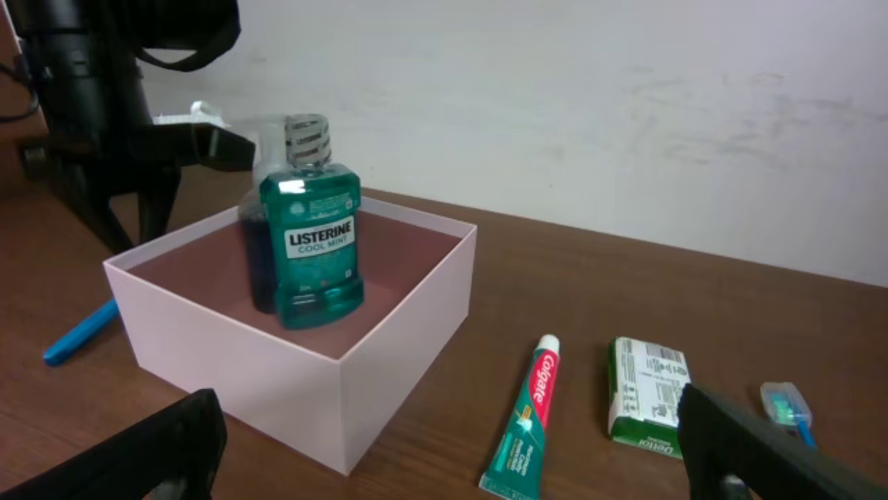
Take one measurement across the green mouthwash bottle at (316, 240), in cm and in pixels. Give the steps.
Physical size ≈ 16.8 cm
Endpoints: (299, 116), (328, 322)
Apparent size = √((328 − 299)² + (322 − 116)²) = 208 px
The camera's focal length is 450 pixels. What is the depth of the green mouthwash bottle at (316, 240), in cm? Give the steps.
Depth = focal length × physical size / apparent size = 450 × 16.8 / 208 = 36.3 cm
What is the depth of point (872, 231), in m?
0.501
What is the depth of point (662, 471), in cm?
28.6
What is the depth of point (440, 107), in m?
0.607
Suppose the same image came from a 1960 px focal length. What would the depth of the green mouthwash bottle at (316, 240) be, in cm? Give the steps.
Depth = focal length × physical size / apparent size = 1960 × 16.8 / 208 = 158.3 cm
